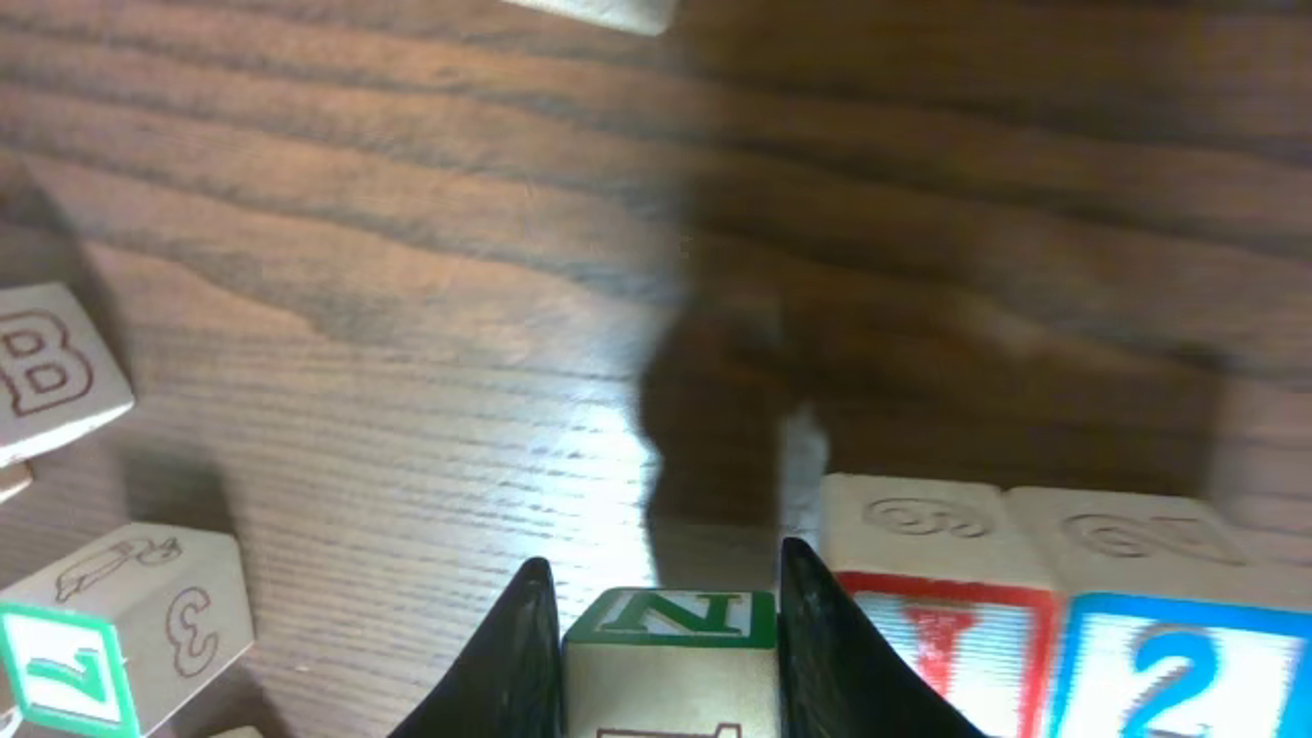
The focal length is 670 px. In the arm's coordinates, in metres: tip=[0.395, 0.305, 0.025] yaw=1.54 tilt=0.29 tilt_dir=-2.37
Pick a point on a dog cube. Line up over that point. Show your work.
Dog cube: pixel (931, 560)
Spot straight below the gripper: (648, 609)
Gap right in the image ≈ 0.039 m
Gap up in the image ≈ 0.010 m
Image right, in the arm's axes = (cos(yaw), sin(yaw)) = (cos(1.54), sin(1.54)) = (0.031, 1.000)
Image up, in the arm's axes = (-sin(yaw), cos(yaw)) = (-1.000, 0.031)
Move = gap right · image right + gap up · image up = 0.039 · (0.031, 1.000) + 0.010 · (-1.000, 0.031) = (-0.009, 0.039) m
New position = tip + move = (0.395, 0.305) + (-0.009, 0.039) = (0.386, 0.344) m
Distance to move = √((-0.009)² + 0.039²) = 0.040 m
Lined up already (within 0.02 m)? 0.040 ≥ 0.02, so no
